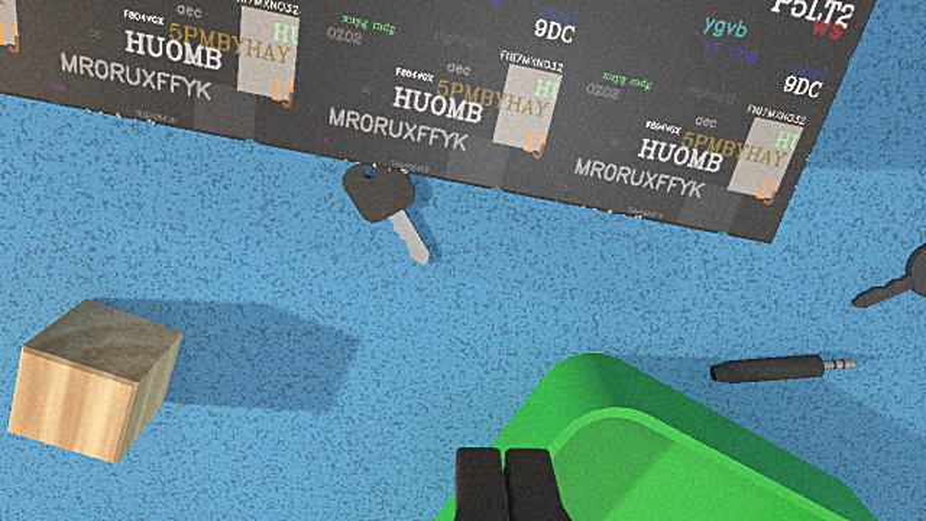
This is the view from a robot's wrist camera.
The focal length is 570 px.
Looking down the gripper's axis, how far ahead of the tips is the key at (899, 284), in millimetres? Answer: Approximately 102mm.
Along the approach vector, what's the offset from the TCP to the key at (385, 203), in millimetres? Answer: Approximately 101mm.
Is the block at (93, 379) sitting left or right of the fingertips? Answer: Left.
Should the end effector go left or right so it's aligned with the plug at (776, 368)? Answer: Right.
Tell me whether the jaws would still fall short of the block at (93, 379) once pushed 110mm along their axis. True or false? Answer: False.
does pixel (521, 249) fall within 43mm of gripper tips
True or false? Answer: False.
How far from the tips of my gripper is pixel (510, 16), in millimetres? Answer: Approximately 86mm.
